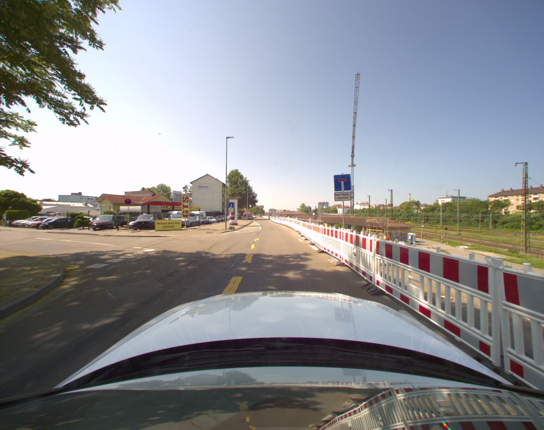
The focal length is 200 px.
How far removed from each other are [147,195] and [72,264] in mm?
59830

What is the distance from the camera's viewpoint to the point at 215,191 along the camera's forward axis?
2733 inches

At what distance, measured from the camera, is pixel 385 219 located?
51.0 meters

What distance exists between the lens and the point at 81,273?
5549 mm

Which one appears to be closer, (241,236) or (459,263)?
(241,236)

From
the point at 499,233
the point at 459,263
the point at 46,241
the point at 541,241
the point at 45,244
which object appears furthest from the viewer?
the point at 499,233

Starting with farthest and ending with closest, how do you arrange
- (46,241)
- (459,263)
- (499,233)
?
(499,233) → (459,263) → (46,241)

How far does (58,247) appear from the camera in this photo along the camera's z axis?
1047 cm

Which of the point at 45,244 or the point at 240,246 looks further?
the point at 45,244

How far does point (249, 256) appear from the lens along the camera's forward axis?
756 centimetres

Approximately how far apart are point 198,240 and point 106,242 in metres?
5.34

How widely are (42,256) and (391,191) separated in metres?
86.4

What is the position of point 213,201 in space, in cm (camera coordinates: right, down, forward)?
(-2125, -430, 6928)

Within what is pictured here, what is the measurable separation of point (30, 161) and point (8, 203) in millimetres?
46564

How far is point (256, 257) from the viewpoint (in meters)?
7.45

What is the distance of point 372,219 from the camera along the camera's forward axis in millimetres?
55015

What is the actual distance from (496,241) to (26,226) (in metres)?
99.1

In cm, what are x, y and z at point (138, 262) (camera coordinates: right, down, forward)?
(-462, 161, 687)

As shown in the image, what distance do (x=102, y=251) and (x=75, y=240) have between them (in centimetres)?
692

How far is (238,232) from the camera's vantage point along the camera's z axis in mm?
20010

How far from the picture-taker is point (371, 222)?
52.6 meters

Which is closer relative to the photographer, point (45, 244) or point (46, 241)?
point (45, 244)

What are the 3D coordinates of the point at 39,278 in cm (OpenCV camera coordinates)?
(-542, 147, 466)
